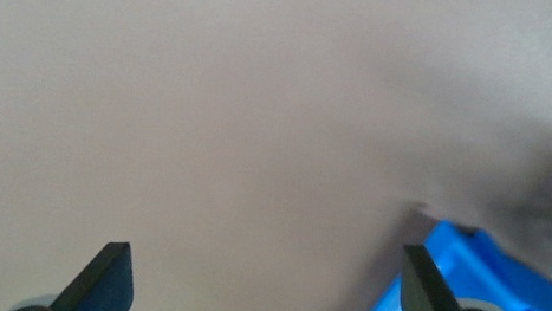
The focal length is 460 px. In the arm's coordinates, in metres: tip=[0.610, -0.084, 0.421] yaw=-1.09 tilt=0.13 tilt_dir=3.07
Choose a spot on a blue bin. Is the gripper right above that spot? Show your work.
Blue bin: pixel (476, 270)
Spot straight below the gripper: (310, 83)
Offset right in the image ≈ 0.187 m
Offset up in the image ≈ -0.196 m
Image right, in the arm's axes = (cos(yaw), sin(yaw)) = (cos(-1.09), sin(-1.09)) = (0.462, -0.887)
Image up, in the arm's axes = (-sin(yaw), cos(yaw)) = (0.887, 0.462)
Move = offset right × image right + offset up × image up = 0.187 × (0.462, -0.887) + (-0.196) × (0.887, 0.462) = (-0.087, -0.256) m
Target = tip + move = (0.610, -0.084) + (-0.087, -0.256) = (0.523, -0.340) m
Length of the move = √((-0.087)² + (-0.256)²) = 0.270 m
Lined up (within 0.02 m)? 0.270 ≥ 0.02, so no
